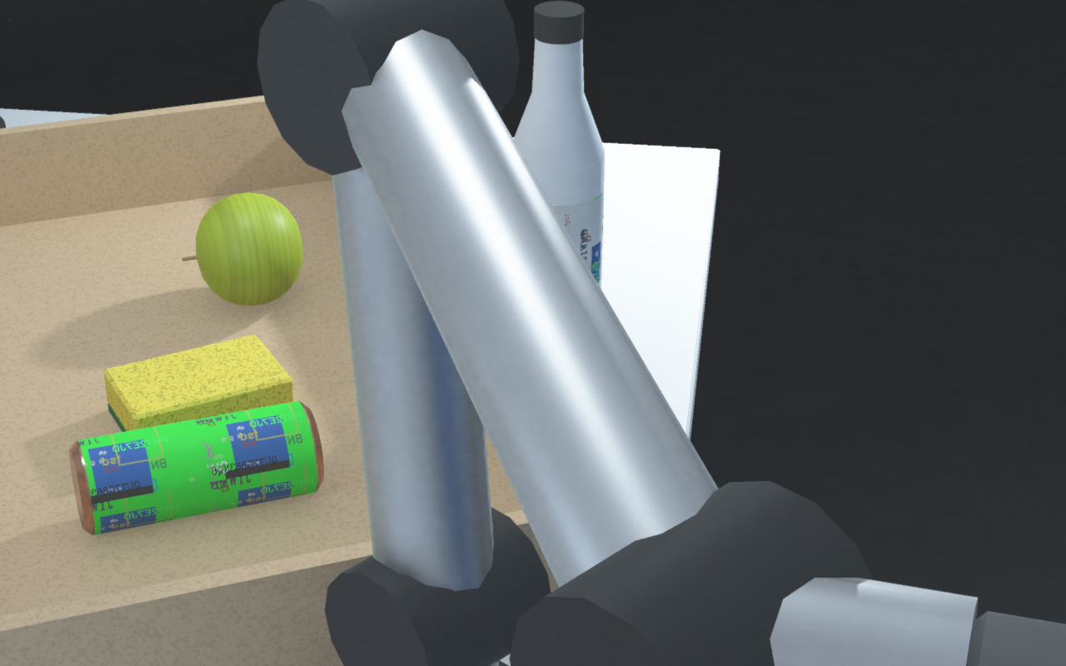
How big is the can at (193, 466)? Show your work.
Real size ≈ 13.6 cm
Edges: (74, 489), (321, 443)
Size in the image = √((321 − 74)² + (489 − 443)²) = 251 px
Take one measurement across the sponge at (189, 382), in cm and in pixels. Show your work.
Real size ≈ 10.6 cm
Edges: (107, 397), (282, 366)
Size in the image = √((282 − 107)² + (397 − 366)²) = 178 px
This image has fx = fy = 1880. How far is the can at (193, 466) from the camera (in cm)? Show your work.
Depth = focal length × real size / size in the image = 1880 × 13.6 / 251 = 101.9 cm
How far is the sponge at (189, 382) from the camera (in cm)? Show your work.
Depth = focal length × real size / size in the image = 1880 × 10.6 / 178 = 112.0 cm
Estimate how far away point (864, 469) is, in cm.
252.4
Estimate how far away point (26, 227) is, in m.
1.38
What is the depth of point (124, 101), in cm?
365.9
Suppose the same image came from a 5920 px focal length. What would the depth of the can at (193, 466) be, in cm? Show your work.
Depth = focal length × real size / size in the image = 5920 × 13.6 / 251 = 320.8 cm
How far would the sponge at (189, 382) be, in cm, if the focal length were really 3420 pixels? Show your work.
Depth = focal length × real size / size in the image = 3420 × 10.6 / 178 = 203.7 cm
